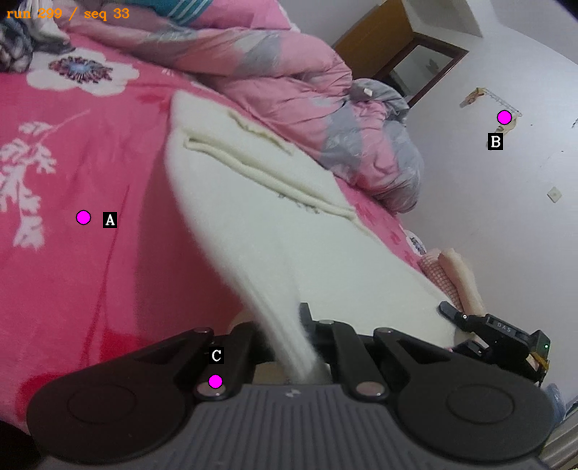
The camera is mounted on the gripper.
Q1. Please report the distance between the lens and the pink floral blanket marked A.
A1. 16.4 cm

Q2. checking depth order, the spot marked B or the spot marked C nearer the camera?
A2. the spot marked C

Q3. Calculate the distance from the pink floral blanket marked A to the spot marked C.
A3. 18.3 cm

